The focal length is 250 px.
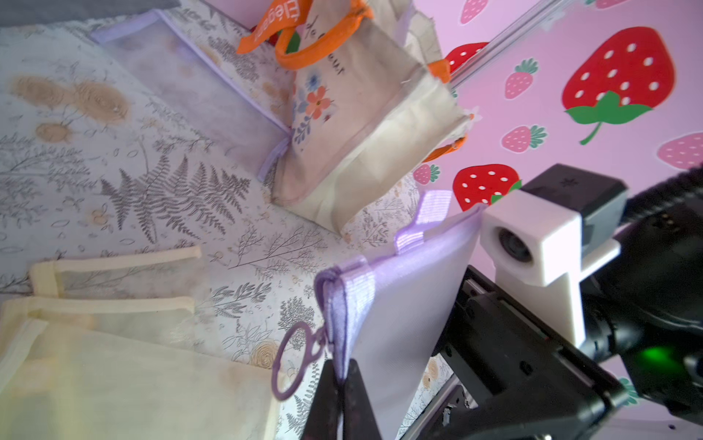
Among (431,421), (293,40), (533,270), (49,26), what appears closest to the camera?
(533,270)

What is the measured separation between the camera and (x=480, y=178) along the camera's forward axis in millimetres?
712

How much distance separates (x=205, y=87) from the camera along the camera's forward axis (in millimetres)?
353

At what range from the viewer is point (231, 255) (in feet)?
0.977

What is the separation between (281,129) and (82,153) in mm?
248

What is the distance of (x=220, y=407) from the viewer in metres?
0.239

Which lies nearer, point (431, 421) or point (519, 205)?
point (519, 205)

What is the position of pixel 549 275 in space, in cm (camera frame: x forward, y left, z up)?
(11.0, -9.2, -2.0)

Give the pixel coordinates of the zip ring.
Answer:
[295,359]

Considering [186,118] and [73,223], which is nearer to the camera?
[73,223]

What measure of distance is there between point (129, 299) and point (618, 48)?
37.67 inches

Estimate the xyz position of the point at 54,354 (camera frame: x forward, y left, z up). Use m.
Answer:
(0.181, 0.214, -0.087)

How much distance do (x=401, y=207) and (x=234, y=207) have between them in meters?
0.433

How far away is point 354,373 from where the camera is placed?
83 mm

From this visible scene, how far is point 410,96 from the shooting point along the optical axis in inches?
10.04

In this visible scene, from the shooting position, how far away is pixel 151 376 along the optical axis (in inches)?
8.38

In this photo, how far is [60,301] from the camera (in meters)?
0.192

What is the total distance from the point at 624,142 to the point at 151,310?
2.850ft
